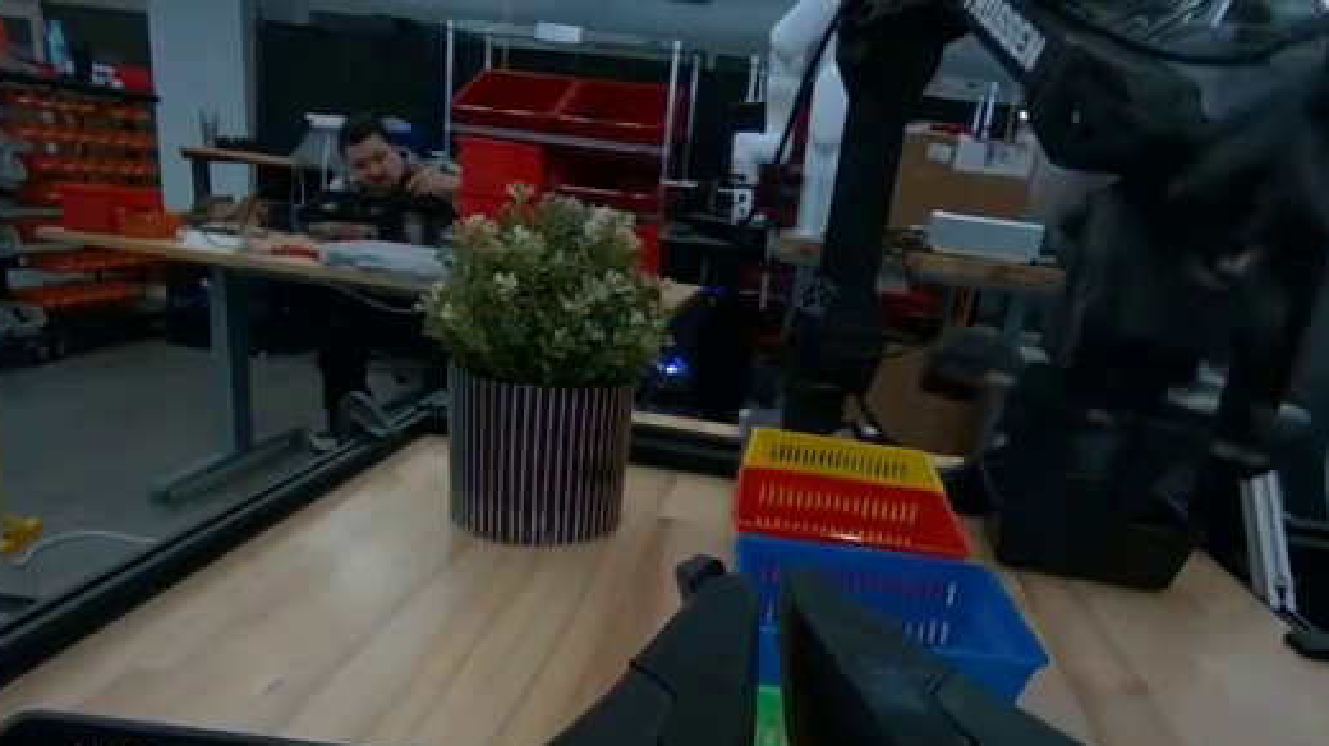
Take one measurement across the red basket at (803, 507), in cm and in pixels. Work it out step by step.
Actual size ≈ 17.1 cm
Edge pixels: (738, 498), (958, 525)
Size in the image = √((958 − 738)² + (525 − 498)²) = 222 px
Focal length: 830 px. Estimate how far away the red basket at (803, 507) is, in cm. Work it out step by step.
Depth = focal length × actual size ÷ size in the image = 830 × 17.1 ÷ 222 = 63.9 cm
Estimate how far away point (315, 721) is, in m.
0.394
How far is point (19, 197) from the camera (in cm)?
381.2
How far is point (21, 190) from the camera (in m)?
3.814
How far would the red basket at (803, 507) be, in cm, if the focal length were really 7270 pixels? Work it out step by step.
Depth = focal length × actual size ÷ size in the image = 7270 × 17.1 ÷ 222 = 560.0 cm
